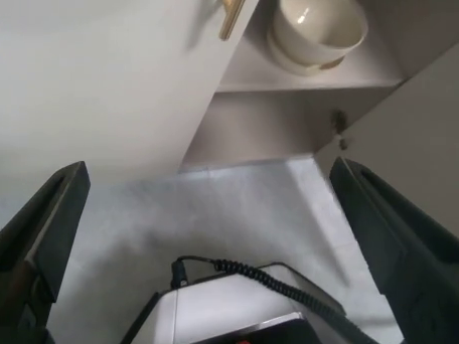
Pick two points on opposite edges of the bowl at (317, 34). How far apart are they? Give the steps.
Actual span ≈ 14.6 cm
Edge pixels: (271, 34), (365, 34)
Span in pixels = 365 - 271 = 94 px
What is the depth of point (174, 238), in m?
0.818
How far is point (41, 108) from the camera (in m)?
0.448
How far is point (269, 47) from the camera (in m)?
0.556
